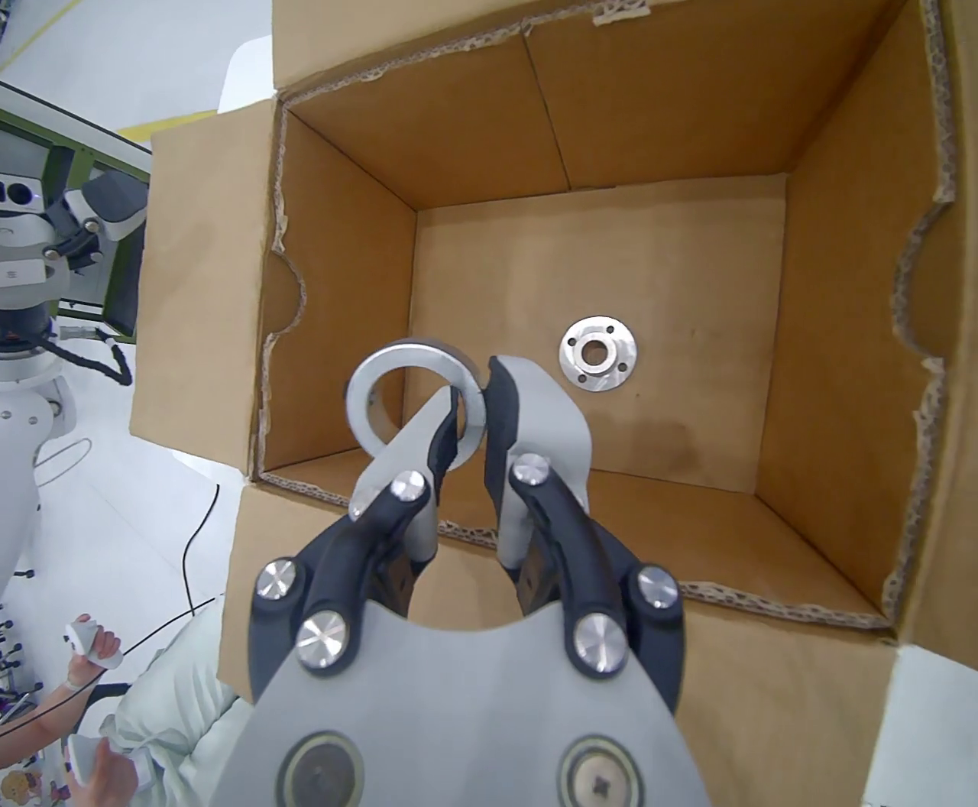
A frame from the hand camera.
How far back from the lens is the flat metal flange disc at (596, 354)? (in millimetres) 281 millimetres or so.
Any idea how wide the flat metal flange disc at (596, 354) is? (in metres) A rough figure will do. About 0.06 metres, judging by the image.
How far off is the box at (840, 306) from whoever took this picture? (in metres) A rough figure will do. Close to 0.16 metres.
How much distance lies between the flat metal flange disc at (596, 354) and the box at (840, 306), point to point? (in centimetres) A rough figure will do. Around 15 centimetres.
